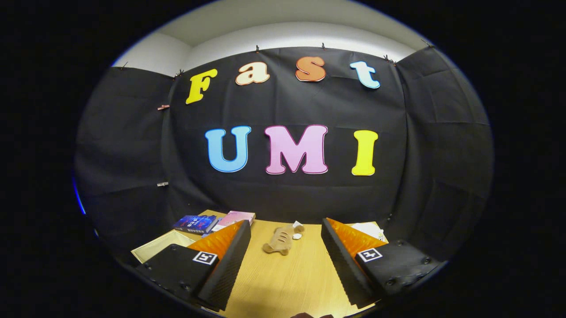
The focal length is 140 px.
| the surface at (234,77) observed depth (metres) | 0.806 |
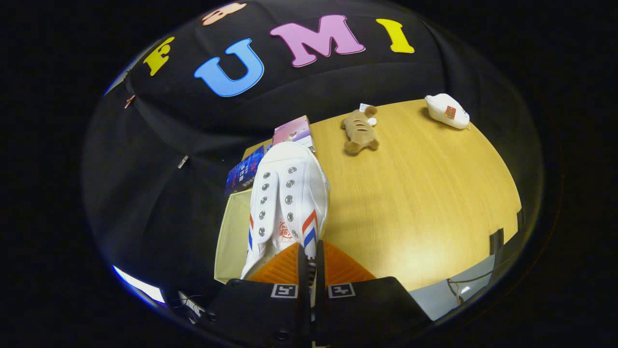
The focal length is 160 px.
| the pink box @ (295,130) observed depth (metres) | 0.613 |
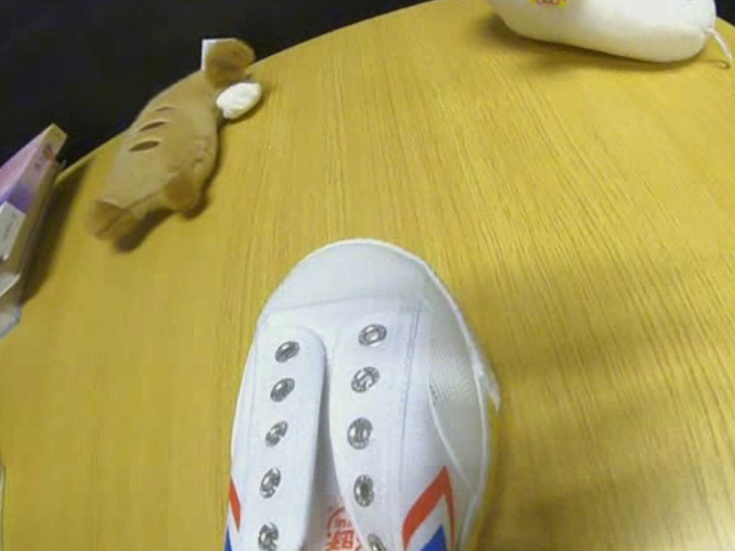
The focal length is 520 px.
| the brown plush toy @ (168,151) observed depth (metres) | 0.422 |
